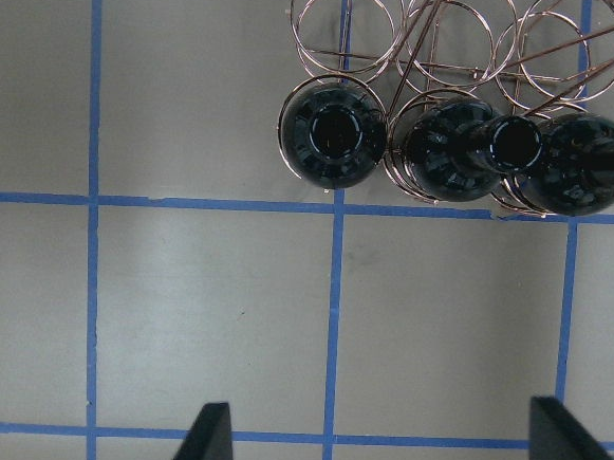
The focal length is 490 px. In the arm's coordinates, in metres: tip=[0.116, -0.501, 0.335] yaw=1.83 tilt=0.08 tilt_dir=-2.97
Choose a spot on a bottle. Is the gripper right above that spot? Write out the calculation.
Bottle: pixel (590, 161)
Spot straight below the gripper: (351, 281)
Gap right in the image ~ 0.141 m
Gap up in the image ~ 0.096 m
Image right, in the arm's axes = (cos(yaw), sin(yaw)) = (cos(1.83), sin(1.83)) = (-0.256, 0.967)
Image up, in the arm's axes = (-sin(yaw), cos(yaw)) = (-0.967, -0.256)
Move = gap right * image right + gap up * image up = 0.141 * (-0.256, 0.967) + 0.096 * (-0.967, -0.256) = (-0.129, 0.112) m
Goal = tip + move = (0.116, -0.501) + (-0.129, 0.112) = (-0.013, -0.389) m
Distance to move = sqrt((-0.129)**2 + 0.112**2) = 0.171 m
Lined up (within 0.02 m)? 0.171 >= 0.02, so no
